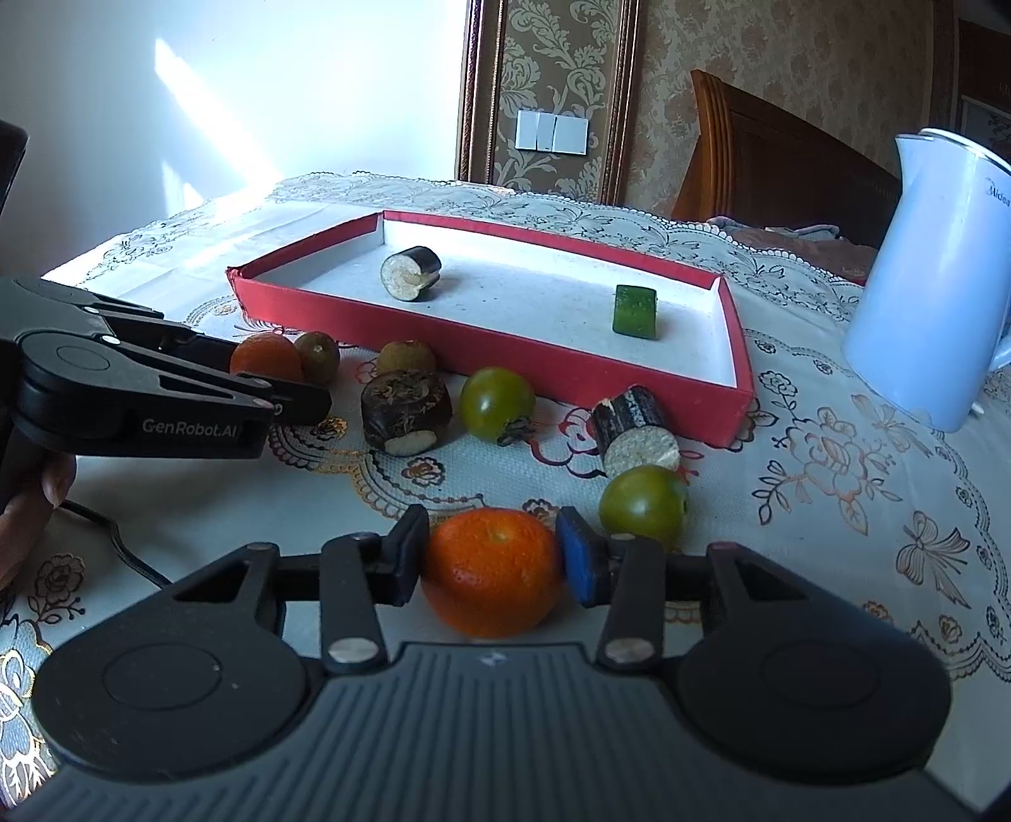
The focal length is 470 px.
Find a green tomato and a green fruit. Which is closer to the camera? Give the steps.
Green tomato: at (496, 398), depth ≈ 20.1 cm
Green fruit: at (644, 501), depth ≈ 15.8 cm
Compare the depths: 15.8 < 20.1
Closer: green fruit
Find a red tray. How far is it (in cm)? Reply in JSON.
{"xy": [524, 301], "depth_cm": 33.6}
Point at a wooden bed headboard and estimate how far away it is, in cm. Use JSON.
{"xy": [763, 167], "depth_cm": 107.3}
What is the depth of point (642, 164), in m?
1.083
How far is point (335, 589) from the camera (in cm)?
7.3
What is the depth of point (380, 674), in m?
0.051
